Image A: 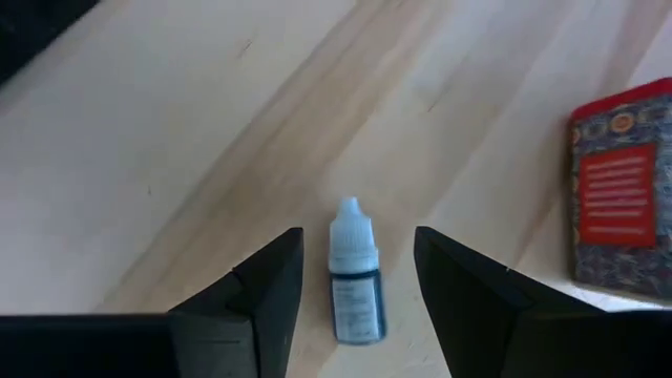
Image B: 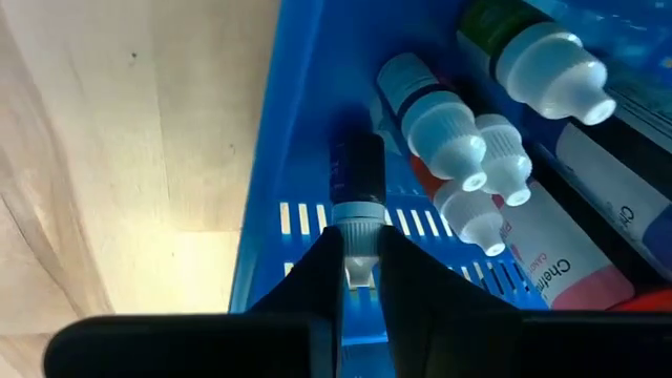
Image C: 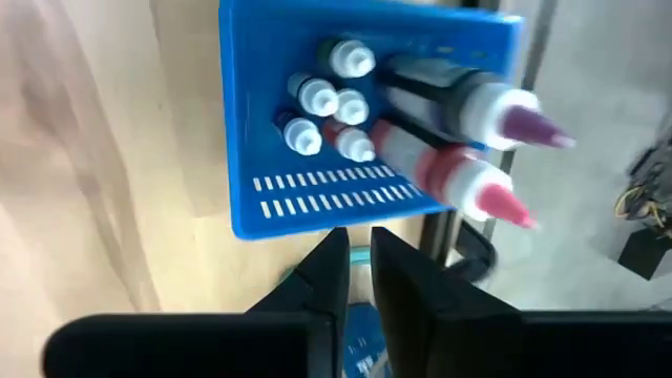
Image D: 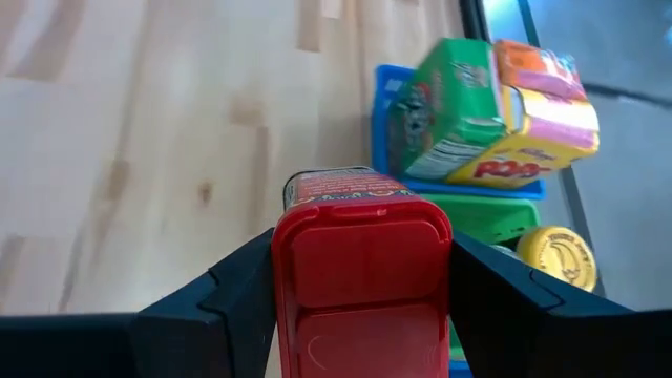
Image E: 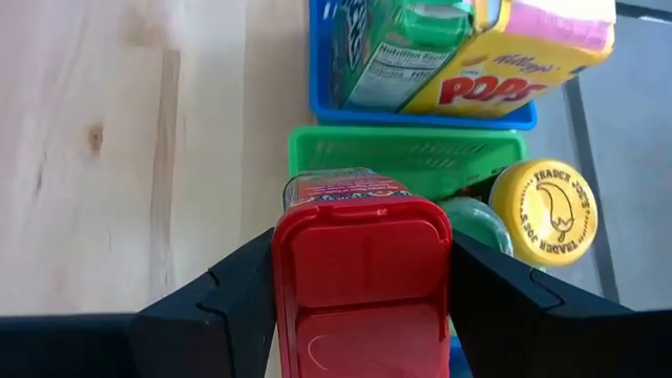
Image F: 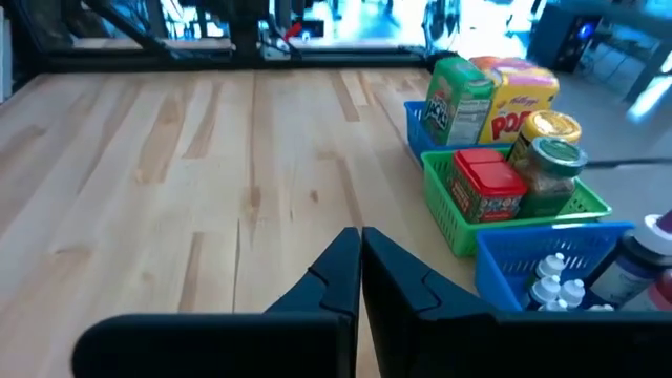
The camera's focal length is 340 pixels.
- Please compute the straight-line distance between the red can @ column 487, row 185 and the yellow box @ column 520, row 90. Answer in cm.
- 14.3 cm.
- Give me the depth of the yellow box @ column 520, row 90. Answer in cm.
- 36.5 cm.
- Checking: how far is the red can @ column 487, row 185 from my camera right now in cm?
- 29.2 cm.
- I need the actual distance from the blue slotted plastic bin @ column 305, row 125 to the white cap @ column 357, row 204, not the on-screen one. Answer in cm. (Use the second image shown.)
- 3.5 cm.
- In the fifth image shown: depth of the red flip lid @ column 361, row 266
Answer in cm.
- 8.3 cm.
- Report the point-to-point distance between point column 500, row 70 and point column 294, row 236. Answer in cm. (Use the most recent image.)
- 28.6 cm.
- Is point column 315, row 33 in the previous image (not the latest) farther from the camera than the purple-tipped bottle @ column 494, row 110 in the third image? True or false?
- True.
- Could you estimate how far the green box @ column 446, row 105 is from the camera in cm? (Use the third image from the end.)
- 22.4 cm.
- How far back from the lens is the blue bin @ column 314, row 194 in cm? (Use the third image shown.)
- 20.7 cm.
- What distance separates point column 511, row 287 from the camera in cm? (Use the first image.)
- 6.7 cm.
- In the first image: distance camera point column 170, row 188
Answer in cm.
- 11.3 cm.
